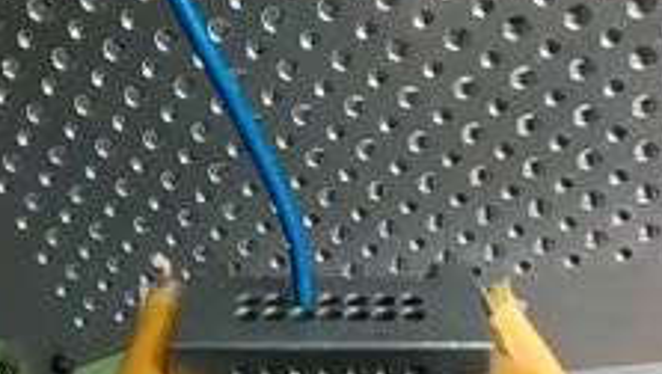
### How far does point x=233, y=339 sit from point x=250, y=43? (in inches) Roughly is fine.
8 inches

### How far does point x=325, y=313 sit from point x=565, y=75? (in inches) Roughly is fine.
9 inches

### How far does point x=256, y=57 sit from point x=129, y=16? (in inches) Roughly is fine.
2 inches

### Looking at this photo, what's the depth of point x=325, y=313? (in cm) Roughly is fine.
12 centimeters

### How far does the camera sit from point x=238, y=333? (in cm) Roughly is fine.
11 centimeters

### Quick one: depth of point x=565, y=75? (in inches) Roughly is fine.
12 inches

